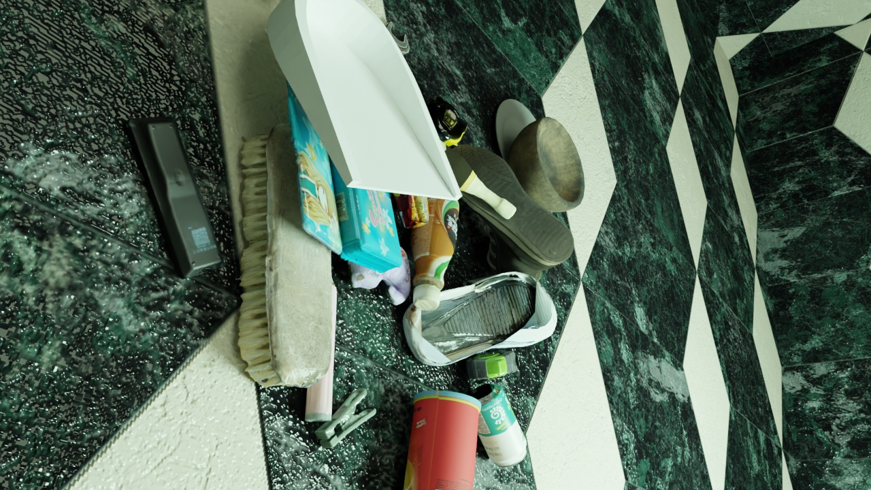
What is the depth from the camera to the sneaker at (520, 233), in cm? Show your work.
Opposite edges: (446, 150), (555, 265)
True size parallel to the image plane: about 23.6 cm
Size in the image = sqrt((555 - 446)^2 + (265 - 150)^2) = 158 px
Focal length: about 620 px
Distance = focal length * true size / size in the image = 620 * 23.6 / 158 = 92.6 cm
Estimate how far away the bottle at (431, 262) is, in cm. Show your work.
Opposite edges: (437, 199), (426, 311)
True size parallel to the image plane: about 14.4 cm
Size in the image = sqrt((437 - 426)^2 + (311 - 199)^2) = 113 px
Distance = focal length * true size / size in the image = 620 * 14.4 / 113 = 79.0 cm
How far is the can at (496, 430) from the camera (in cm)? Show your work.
Opposite edges: (479, 386), (514, 464)
True size parallel to the image plane: about 11.3 cm
Size in the image = sqrt((514 - 479)^2 + (464 - 386)^2) = 85 px
Distance = focal length * true size / size in the image = 620 * 11.3 / 85 = 82.4 cm
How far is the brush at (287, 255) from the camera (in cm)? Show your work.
Opposite edges: (289, 126), (287, 386)
True size parallel to the image plane: about 26.1 cm
Size in the image = sqrt((289 - 287)^2 + (386 - 126)^2) = 260 px
Distance = focal length * true size / size in the image = 620 * 26.1 / 260 = 62.2 cm
